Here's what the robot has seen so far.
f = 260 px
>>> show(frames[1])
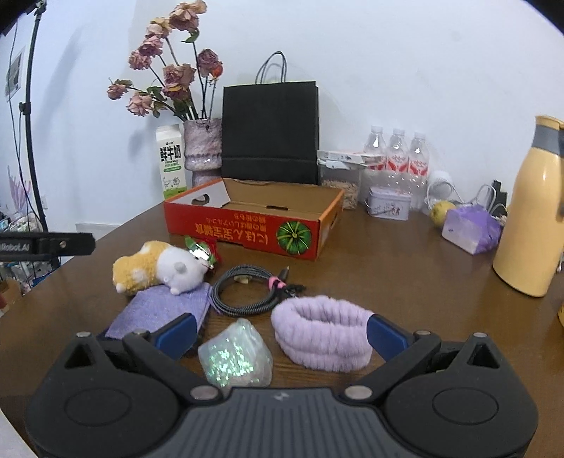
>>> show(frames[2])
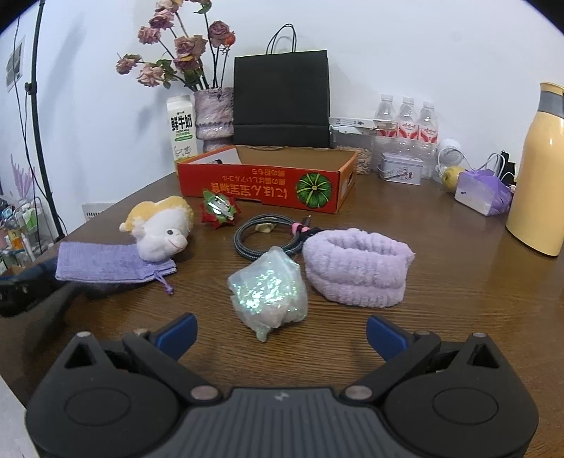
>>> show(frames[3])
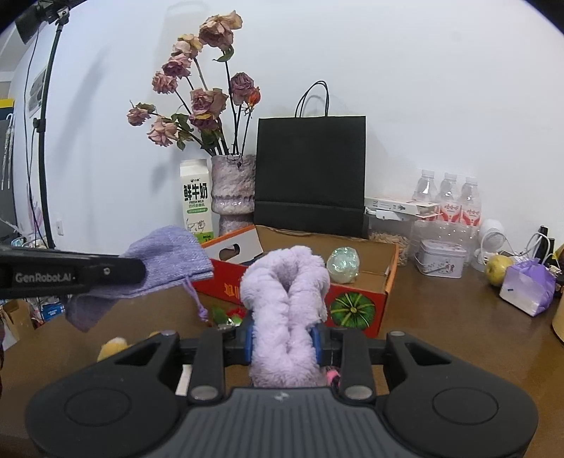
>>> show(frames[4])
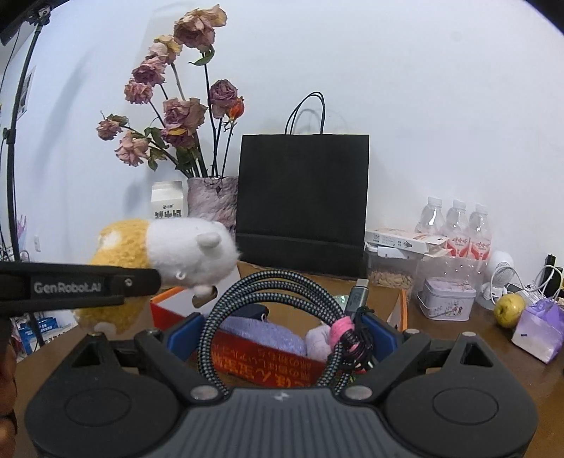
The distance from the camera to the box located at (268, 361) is 26 cm.
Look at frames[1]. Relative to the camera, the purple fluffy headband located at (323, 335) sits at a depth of 21 cm.
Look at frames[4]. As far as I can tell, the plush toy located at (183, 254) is 17 cm from the camera.
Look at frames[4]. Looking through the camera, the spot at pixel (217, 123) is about 46 cm away.
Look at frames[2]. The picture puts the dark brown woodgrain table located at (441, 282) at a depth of 26 cm.
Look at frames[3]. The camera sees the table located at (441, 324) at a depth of 34 cm.
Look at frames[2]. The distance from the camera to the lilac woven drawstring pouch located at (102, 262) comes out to 24 cm.
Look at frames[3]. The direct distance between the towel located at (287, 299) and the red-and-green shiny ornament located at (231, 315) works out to 19 cm.
